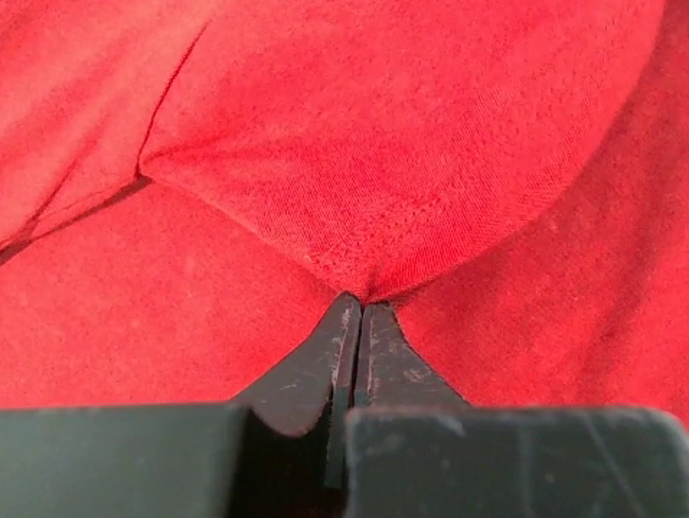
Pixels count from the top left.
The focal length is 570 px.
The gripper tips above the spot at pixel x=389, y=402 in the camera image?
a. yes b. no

a.

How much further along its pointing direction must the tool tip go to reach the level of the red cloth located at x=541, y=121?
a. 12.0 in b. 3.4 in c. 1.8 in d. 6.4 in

c.

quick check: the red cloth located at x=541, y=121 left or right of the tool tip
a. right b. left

a.

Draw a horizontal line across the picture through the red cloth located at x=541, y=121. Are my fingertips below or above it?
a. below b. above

a.

